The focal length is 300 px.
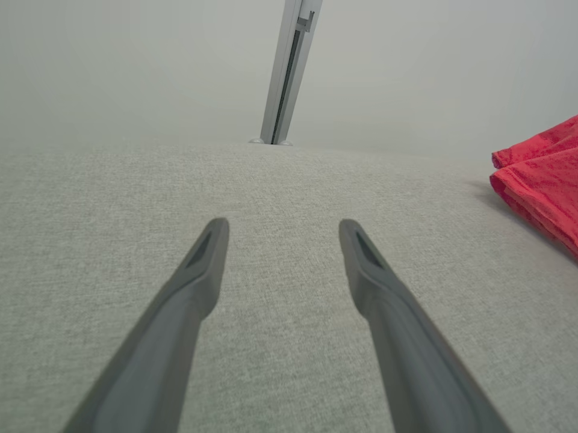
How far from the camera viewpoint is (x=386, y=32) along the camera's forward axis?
59.1cm

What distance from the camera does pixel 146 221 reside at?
20.0 cm

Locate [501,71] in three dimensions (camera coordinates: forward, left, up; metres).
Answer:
(0.721, -0.547, 0.373)

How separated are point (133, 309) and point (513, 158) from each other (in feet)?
1.380

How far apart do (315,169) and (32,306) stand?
10.16 inches

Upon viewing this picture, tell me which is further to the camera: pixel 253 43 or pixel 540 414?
pixel 253 43

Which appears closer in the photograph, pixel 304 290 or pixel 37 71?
pixel 304 290

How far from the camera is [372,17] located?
1.857 feet

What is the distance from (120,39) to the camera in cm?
47.9

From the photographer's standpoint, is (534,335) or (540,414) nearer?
(540,414)

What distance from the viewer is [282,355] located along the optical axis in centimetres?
14.8

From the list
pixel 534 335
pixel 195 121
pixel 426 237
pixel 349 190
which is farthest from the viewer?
pixel 195 121

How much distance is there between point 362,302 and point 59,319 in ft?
0.464

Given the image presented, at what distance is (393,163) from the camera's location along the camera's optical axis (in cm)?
40.1

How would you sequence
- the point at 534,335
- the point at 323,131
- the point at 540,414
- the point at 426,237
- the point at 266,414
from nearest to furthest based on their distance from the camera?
1. the point at 266,414
2. the point at 540,414
3. the point at 534,335
4. the point at 426,237
5. the point at 323,131

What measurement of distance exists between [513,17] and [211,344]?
35.88 inches

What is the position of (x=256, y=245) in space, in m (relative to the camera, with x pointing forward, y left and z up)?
(0.204, 0.022, -0.019)

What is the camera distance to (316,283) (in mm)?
189

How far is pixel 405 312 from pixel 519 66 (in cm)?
96.4

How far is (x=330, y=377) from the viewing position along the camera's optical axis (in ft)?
0.476

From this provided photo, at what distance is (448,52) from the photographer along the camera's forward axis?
2.146 feet

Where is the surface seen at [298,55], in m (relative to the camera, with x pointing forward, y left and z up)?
(0.581, -0.019, 0.327)

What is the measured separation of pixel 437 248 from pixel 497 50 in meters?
0.723
